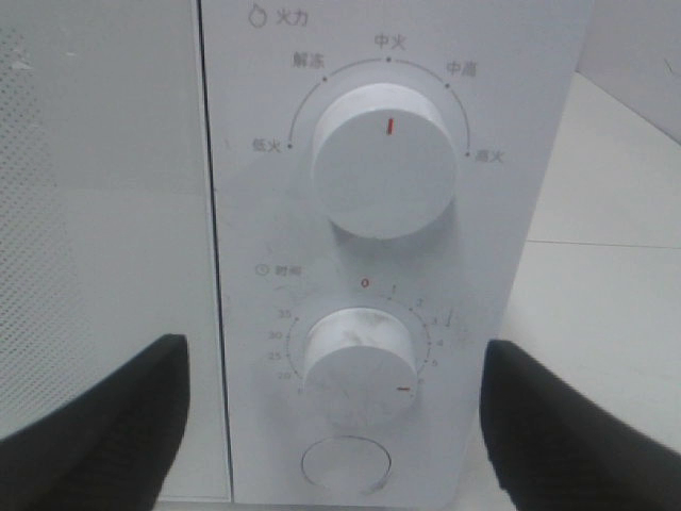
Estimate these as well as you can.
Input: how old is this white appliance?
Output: can't tell from the photo
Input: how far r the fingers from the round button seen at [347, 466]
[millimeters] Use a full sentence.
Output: The round button seen at [347, 466] lies roughly 110 millimeters from the fingertips.
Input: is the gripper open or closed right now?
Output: it's open
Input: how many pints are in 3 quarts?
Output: 6 pints
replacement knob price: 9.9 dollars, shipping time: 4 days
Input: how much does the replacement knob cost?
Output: the replacement knob costs 9.9 dollars.
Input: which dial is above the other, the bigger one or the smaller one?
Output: the bigger dial is above the smaller one.
